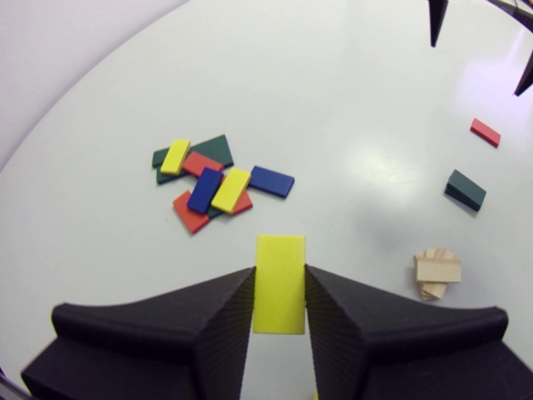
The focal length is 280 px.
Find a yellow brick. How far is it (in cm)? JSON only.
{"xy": [279, 293], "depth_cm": 12.7}
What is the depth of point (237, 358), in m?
0.09
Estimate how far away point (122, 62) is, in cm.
44.2
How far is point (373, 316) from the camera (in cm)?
6.0
